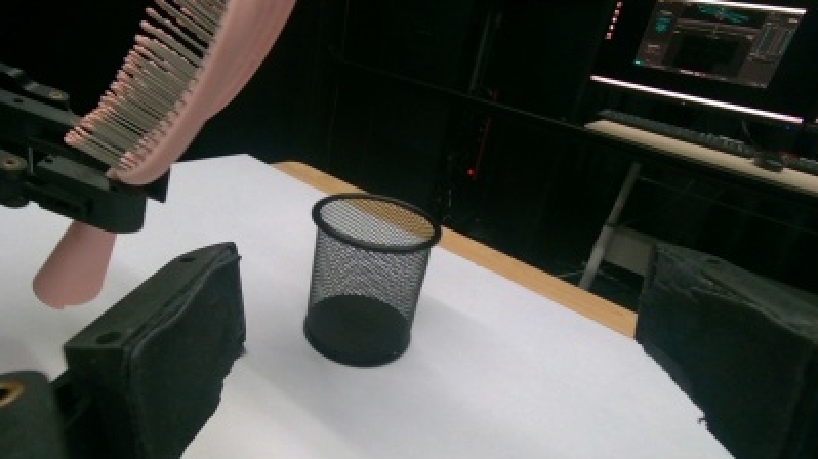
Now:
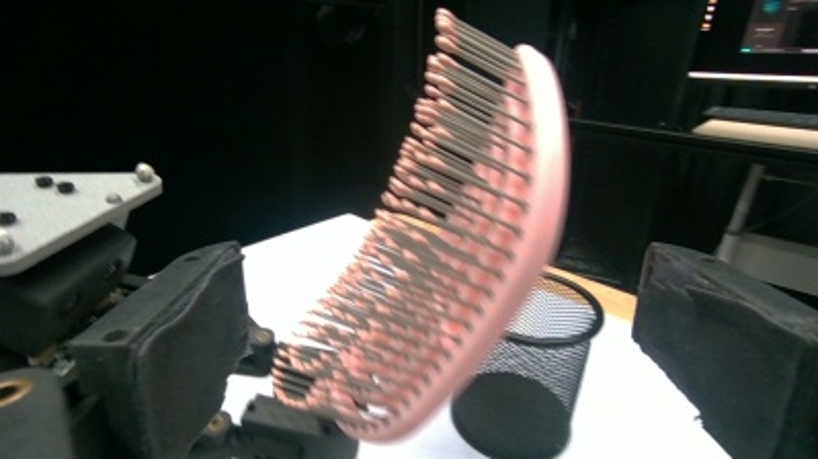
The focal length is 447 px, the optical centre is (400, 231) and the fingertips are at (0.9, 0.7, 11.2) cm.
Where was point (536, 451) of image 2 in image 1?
[374, 356]
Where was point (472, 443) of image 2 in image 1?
[317, 347]
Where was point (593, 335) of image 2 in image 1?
[431, 245]
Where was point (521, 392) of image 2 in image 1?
[371, 311]
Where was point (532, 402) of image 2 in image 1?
[378, 317]
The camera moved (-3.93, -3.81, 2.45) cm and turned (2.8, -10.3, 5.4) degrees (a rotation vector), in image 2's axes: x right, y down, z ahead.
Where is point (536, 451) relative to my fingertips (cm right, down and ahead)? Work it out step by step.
Same point in image 1: (374, 356)
Lens distortion: small
With the camera's turn undone = (374, 356) rotated by (-2.8, 10.3, -5.4) degrees = (468, 379)
Parallax in y = 379 - 451 = -72 px
Pixels from centre = 379 - 231 = 148 px
Depth = (focal length × move down - pixels from centre × move ahead) / parallax = (447 × (-3.81) - 148 × 2.45) / (-72) = (-1703.07 - 362.6) / (-72) = -2065.67 / (-72) = 28.7 cm
Right of the camera = (x - centre x) × depth / focal length = (536 - 400) × 28.7 / 447 = 8.7 cm
Down from the camera = (y - centre y) × depth / focal length = (451 - 231) × 28.7 / 447 = 14.1 cm
Offset = (right, down, depth) - fingertips = (8.7, 14.1, 28.7) - (0.9, 0.7, 11.2) = (7.8, 13.4, 17.5) cm
Would the fingertips close on that exact spot? no
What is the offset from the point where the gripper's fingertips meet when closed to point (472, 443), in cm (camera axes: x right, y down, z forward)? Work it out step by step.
Same point in image 1: (317, 347)
Lens distortion: small
With the camera's turn undone = (317, 347) rotated by (-2.8, 10.3, -5.4) degrees = (410, 372)
Parallax in y = 372 - 443 = -71 px
Pixels from centre = 372 - 231 = 141 px
Depth = (focal length × move down - pixels from centre × move ahead) / parallax = (447 × (-3.81) - 141 × 2.45) / (-71) = (-1703.07 - 345.45) / (-71) = -2048.52 / (-71) = 28.9 cm
Right of the camera = (x - centre x) × depth / focal length = (472 - 400) × 28.9 / 447 = 4.7 cm
Down from the camera = (y - centre y) × depth / focal length = (443 - 231) × 28.9 / 447 = 13.7 cm
Offset = (right, down, depth) - fingertips = (4.7, 13.7, 28.9) - (0.9, 0.7, 11.2) = (3.8, 13.0, 17.7) cm
Would the fingertips close on that exact spot? no
